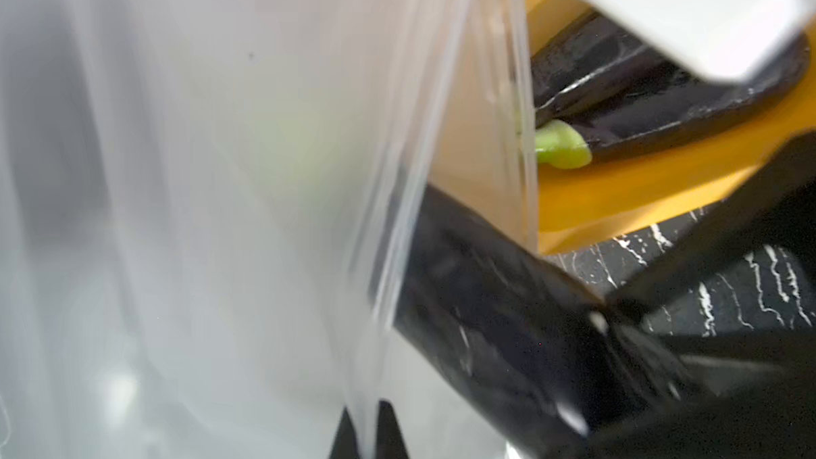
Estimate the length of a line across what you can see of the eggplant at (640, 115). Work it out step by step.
Physical size ≈ 14.4 cm
Edge pixels: (536, 148), (809, 63)
Apparent size = √((809 - 536)² + (148 - 63)²) = 286 px
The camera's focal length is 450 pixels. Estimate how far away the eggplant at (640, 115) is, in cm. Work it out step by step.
Depth = focal length × physical size / apparent size = 450 × 14.4 / 286 = 22.7 cm
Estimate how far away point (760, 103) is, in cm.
22.0
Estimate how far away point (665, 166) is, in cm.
20.1
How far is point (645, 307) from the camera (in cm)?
11.3
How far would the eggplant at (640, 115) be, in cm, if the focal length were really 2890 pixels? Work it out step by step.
Depth = focal length × physical size / apparent size = 2890 × 14.4 / 286 = 145.5 cm
